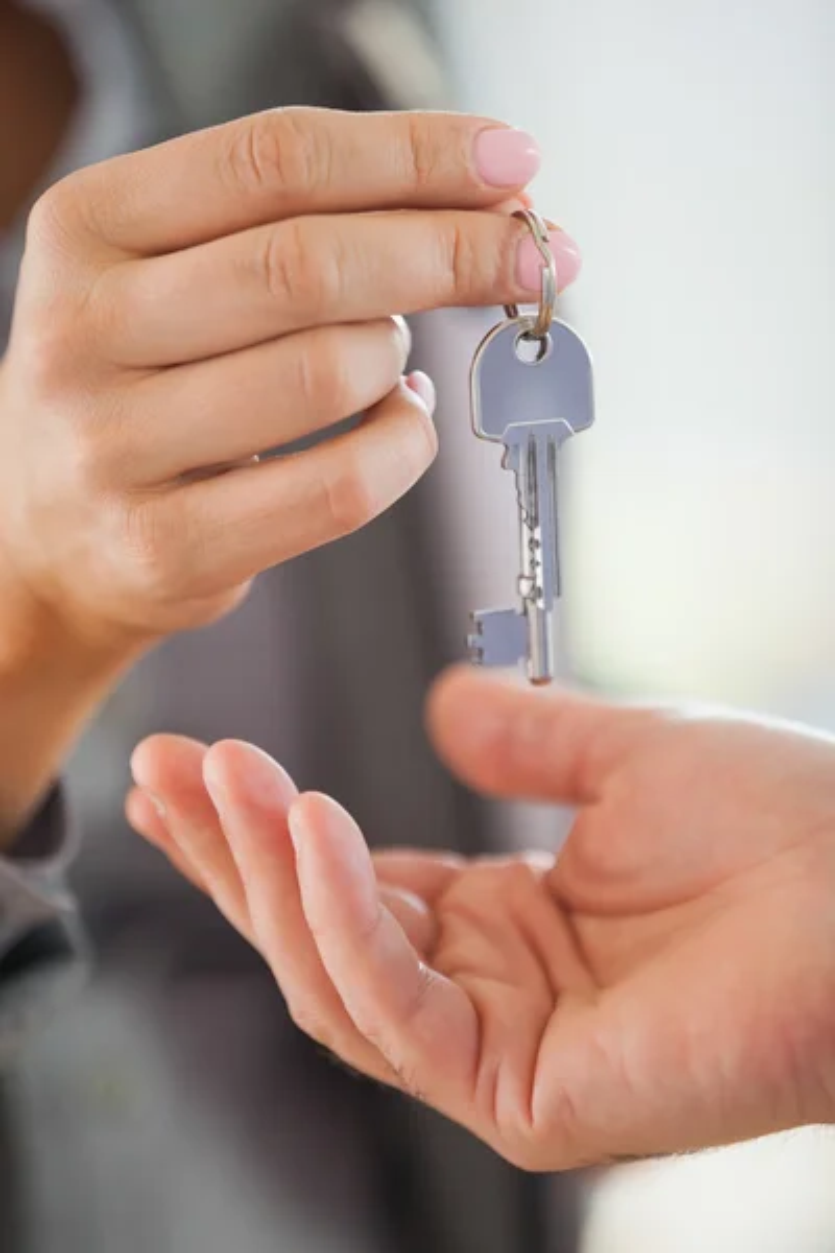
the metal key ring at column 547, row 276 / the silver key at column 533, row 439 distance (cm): 2.8
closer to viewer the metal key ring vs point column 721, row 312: metal key ring
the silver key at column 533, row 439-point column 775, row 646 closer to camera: silver key at column 533, row 439
